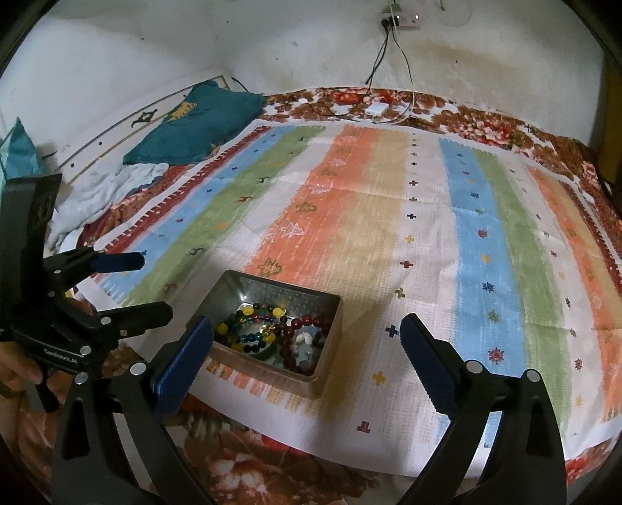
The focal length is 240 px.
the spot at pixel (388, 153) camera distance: 573mm.
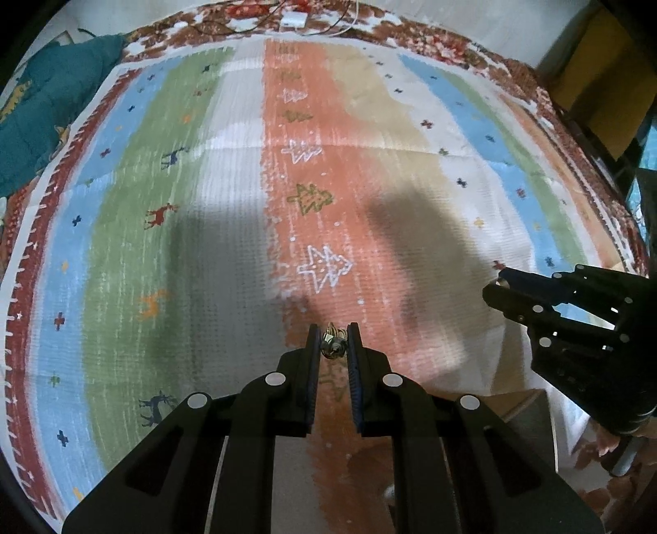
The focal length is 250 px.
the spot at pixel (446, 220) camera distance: 243mm.
